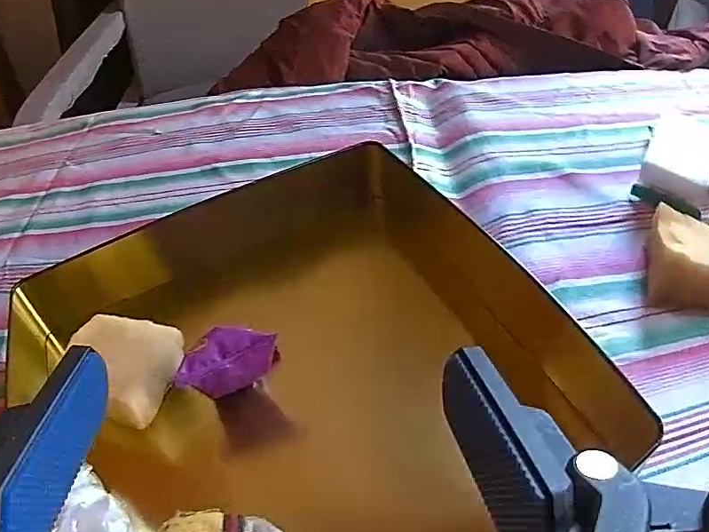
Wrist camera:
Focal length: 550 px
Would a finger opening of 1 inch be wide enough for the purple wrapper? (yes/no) No.
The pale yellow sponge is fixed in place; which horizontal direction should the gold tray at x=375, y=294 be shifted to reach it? Left.
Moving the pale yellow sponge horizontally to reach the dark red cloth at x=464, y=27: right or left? Right.
